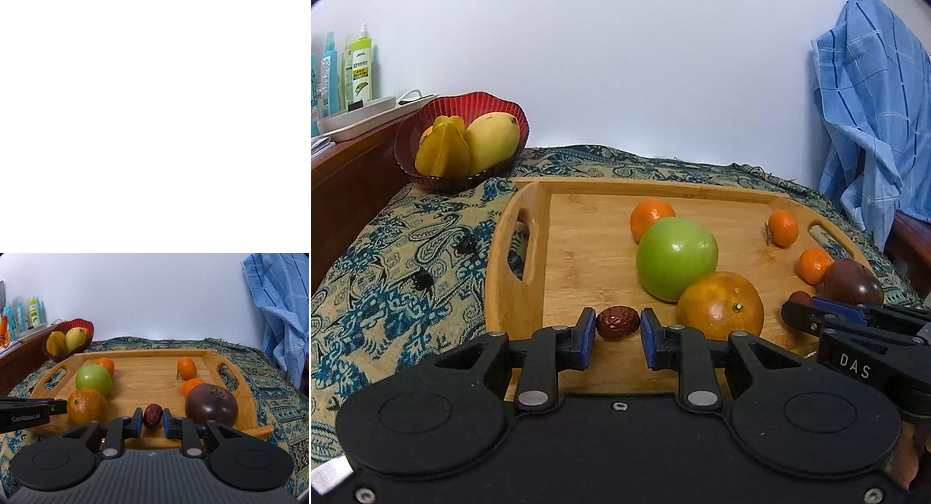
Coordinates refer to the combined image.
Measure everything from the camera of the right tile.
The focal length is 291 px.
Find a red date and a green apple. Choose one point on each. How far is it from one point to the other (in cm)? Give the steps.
Red date: at (617, 321), depth: about 17.0 cm
Green apple: at (675, 257), depth: about 18.5 cm
Gap across the image: about 5.3 cm
Depth gap = 18.5 - 17.0 = 1.5 cm
Total distance = sqrt(gap across the image^2 + depth gap^2) = sqrt(5.3^2 + 1.5^2) = 5.5 cm
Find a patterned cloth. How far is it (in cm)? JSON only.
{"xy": [407, 248], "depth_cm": 24.0}
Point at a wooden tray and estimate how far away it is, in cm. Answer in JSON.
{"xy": [582, 248], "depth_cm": 25.2}
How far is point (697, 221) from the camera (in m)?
0.314
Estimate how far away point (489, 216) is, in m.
0.281
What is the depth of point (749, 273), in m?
0.248
